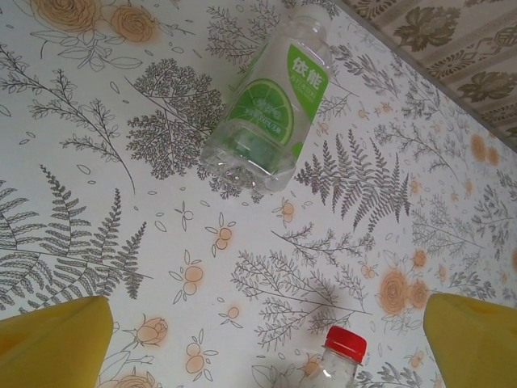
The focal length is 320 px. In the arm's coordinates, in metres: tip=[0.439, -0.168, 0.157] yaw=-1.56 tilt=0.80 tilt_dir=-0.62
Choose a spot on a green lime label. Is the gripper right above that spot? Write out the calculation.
Green lime label: at (266, 113)
Going straight down, the gripper lands at: (158, 276)
Offset right in the picture ≈ 0.050 m
Offset up in the picture ≈ 0.103 m
Picture right, in the arm's axes = (cos(yaw), sin(yaw)) = (cos(-1.56), sin(-1.56)) = (0.011, -1.000)
Picture up, in the arm's axes = (-sin(yaw), cos(yaw)) = (1.000, 0.011)
Move = offset right × picture right + offset up × picture up = 0.050 × (0.011, -1.000) + 0.103 × (1.000, 0.011) = (0.104, -0.049) m
Target = tip + move = (0.439, -0.168) + (0.104, -0.049) = (0.543, -0.217) m
Distance to move = √(0.104² + (-0.049)²) = 0.115 m
Lined up (within 0.02 m)? 0.115 ≥ 0.02, so no
